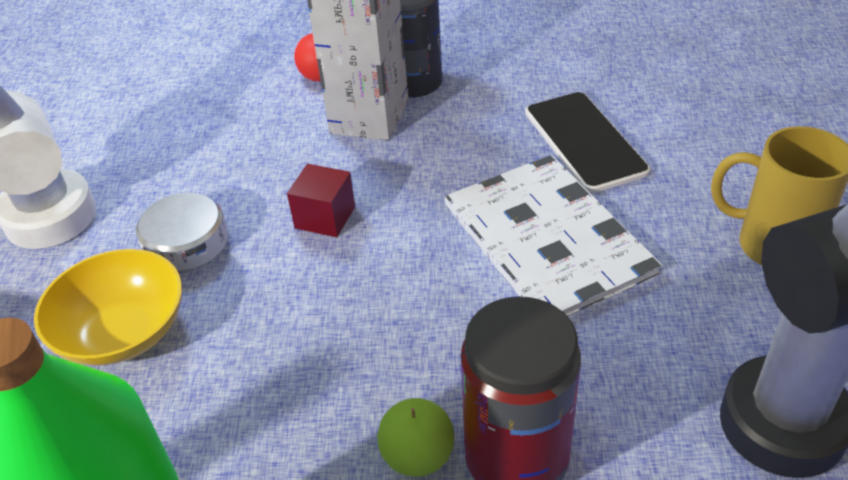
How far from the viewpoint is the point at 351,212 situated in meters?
0.899

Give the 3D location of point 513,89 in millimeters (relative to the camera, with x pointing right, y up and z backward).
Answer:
(107, 179, -1039)

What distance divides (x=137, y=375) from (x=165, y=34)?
574mm

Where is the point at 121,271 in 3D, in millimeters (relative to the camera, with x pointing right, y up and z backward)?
(-287, -30, -827)

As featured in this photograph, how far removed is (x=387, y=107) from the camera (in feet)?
3.139

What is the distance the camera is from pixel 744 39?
1.087 m

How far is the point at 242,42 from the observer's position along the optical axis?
1.147 metres

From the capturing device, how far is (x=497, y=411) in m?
0.581

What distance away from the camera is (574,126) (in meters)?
0.969

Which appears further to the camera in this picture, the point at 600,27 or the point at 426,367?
the point at 600,27

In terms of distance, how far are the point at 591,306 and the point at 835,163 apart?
252 millimetres

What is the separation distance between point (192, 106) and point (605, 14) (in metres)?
0.543

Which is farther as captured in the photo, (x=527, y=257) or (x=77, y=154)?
(x=77, y=154)

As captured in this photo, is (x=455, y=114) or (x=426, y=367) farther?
(x=455, y=114)

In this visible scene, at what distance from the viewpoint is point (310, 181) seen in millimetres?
865

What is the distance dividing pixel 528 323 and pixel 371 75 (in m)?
0.423

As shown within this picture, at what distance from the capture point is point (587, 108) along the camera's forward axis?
0.991 meters
